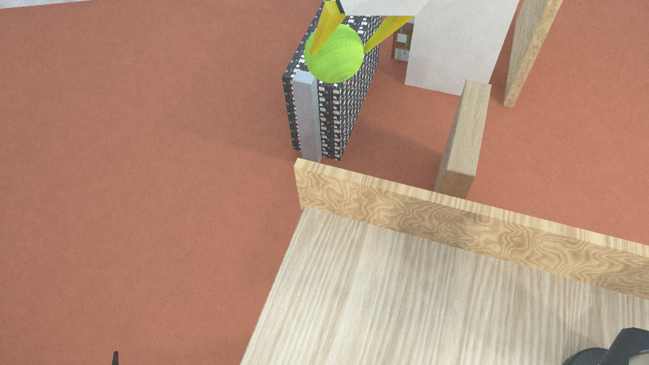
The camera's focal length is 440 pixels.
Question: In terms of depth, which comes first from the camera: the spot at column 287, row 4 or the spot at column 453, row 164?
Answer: The spot at column 453, row 164.

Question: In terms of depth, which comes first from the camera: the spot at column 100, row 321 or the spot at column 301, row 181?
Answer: The spot at column 301, row 181.

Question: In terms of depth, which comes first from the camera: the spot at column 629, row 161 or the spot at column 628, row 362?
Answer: The spot at column 628, row 362.

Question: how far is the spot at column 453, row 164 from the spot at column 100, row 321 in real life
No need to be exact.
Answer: 5 ft.

